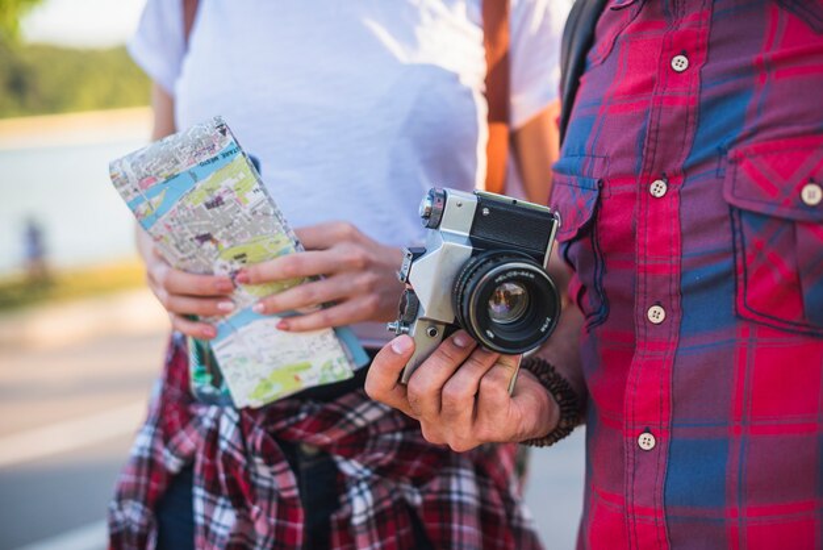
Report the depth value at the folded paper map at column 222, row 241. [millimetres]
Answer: 1020 millimetres
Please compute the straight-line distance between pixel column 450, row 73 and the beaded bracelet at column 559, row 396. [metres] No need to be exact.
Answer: 0.25 metres
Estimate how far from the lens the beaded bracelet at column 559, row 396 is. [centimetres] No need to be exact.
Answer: 99 centimetres
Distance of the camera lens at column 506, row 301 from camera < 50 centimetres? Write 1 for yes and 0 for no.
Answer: 0
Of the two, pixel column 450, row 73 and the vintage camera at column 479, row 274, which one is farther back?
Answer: Pixel column 450, row 73
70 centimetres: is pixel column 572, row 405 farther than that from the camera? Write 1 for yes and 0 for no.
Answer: 1
